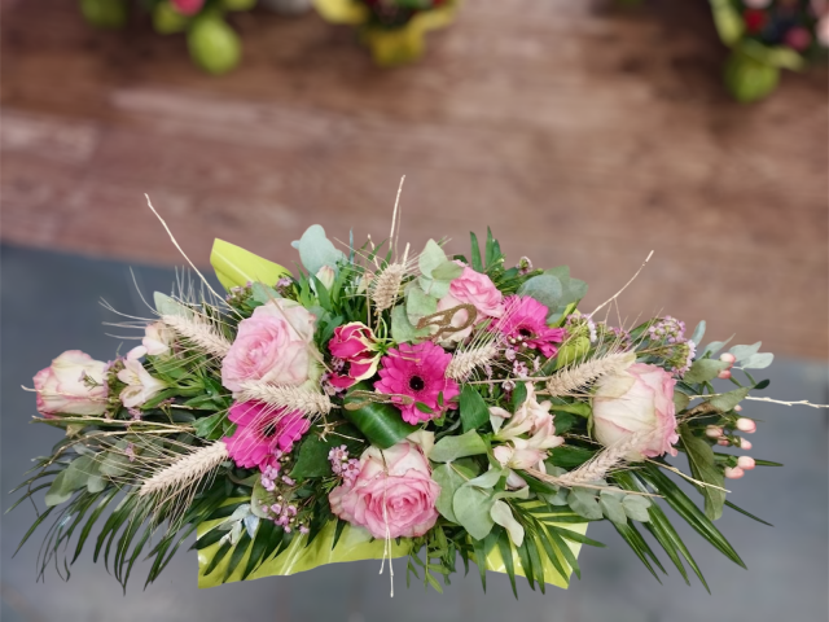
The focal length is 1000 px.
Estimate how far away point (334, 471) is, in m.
0.667
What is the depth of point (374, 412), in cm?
66.3
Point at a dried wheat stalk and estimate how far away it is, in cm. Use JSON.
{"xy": [185, 472], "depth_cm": 64.3}
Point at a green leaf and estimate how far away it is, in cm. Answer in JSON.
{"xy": [688, 511], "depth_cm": 70.3}
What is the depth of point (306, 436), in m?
0.680
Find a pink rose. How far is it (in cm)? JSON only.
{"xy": [390, 493], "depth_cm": 65.7}
